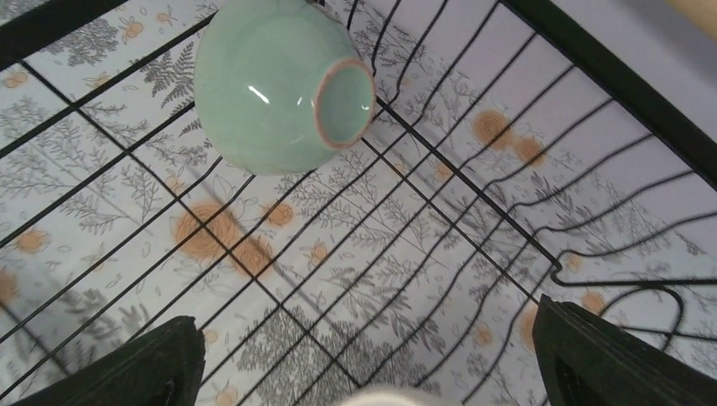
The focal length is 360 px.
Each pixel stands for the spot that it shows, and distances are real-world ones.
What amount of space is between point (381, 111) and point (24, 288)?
29.9 centimetres

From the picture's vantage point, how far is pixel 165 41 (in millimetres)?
316

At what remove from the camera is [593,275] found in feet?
1.03

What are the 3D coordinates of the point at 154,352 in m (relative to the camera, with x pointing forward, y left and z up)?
(0.074, 0.042, -0.030)

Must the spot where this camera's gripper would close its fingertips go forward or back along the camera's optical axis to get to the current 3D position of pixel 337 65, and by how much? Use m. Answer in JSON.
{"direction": "forward", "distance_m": 0.098}

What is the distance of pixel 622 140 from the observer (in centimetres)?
30.1

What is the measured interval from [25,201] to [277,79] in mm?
221

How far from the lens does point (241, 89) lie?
20.0 centimetres

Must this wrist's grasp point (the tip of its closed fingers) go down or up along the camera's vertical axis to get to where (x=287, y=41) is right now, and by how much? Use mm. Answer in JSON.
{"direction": "up", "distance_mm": 124}

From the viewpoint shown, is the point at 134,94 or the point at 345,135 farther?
the point at 134,94

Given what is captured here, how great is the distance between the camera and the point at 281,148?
0.700 ft

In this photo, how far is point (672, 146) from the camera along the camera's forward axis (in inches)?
7.01

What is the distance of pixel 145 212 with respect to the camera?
0.27m

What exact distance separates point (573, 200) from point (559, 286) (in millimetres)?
81

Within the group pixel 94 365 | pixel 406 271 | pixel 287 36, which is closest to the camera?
pixel 94 365

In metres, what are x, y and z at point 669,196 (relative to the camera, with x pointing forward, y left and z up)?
(0.315, -0.271, 0.008)

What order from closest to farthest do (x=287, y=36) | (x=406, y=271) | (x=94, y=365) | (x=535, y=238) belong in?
1. (x=94, y=365)
2. (x=287, y=36)
3. (x=406, y=271)
4. (x=535, y=238)

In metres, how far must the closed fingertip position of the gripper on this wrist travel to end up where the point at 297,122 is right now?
0.14

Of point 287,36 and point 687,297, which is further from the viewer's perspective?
point 687,297

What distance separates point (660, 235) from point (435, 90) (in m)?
0.25

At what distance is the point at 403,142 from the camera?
1.056 feet

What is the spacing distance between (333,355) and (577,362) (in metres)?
0.21

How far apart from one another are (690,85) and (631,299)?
0.18 metres

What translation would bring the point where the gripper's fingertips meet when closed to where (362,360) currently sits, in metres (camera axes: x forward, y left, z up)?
(0.172, 0.000, -0.080)

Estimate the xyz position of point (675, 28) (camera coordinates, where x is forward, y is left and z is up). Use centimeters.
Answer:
(20.6, -18.1, 10.2)

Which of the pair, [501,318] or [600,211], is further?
[600,211]

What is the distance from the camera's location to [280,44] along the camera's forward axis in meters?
0.20
